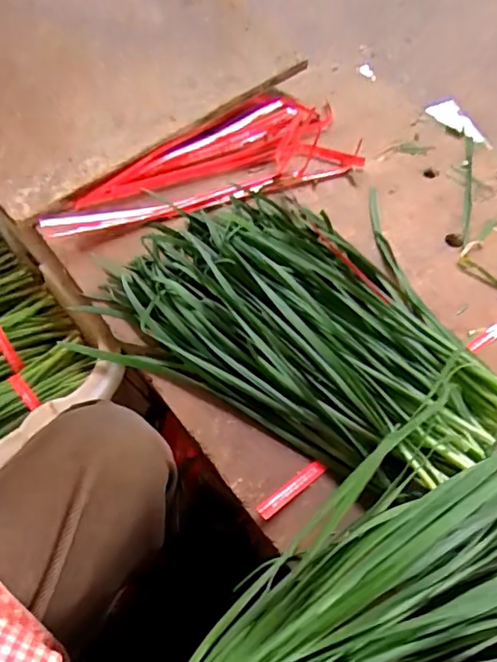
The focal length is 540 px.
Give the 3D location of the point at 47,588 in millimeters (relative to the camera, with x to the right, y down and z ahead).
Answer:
(-133, 171, 340)

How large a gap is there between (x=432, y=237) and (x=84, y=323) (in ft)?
1.226

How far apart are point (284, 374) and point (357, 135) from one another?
0.368 m

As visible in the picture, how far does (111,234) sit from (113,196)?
6.0 centimetres

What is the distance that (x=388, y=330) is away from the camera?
47.0 cm

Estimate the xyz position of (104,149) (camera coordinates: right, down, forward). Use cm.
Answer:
(-16.9, -20.9, 67.2)

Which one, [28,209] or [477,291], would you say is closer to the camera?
[477,291]

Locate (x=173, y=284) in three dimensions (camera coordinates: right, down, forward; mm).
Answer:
(-70, -41, 517)

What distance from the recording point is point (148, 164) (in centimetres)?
65.1

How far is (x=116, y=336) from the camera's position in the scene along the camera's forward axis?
518 mm

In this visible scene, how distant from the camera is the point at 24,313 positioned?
60.5 cm

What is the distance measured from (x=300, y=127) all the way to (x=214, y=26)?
0.863 ft

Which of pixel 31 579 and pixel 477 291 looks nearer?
pixel 31 579

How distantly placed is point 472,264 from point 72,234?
417 millimetres

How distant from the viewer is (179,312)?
0.508 m

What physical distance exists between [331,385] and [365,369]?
31 millimetres

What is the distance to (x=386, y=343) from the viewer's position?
18.19 inches

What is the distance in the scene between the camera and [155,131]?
0.667m

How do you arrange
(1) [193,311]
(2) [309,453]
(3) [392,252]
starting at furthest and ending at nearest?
(3) [392,252] → (1) [193,311] → (2) [309,453]

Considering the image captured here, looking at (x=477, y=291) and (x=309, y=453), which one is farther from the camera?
(x=477, y=291)

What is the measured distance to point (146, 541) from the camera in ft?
1.245

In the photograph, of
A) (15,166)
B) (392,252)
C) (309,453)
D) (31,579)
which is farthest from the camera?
(15,166)

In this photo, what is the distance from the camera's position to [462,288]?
1.810ft
